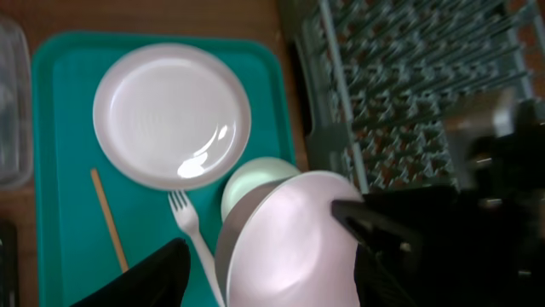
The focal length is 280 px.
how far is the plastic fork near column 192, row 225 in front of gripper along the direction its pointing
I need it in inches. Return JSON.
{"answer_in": 7.8}

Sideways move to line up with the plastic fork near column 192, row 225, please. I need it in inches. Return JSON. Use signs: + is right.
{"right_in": -4.0}

